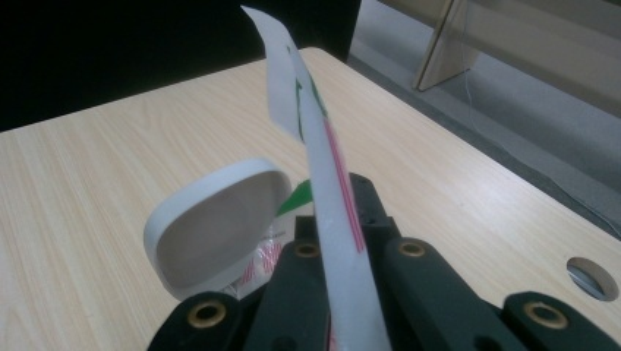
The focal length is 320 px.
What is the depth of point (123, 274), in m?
0.28
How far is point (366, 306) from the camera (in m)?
0.07
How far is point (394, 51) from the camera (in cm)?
213.2
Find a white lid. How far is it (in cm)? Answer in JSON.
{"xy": [211, 234], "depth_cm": 14.8}
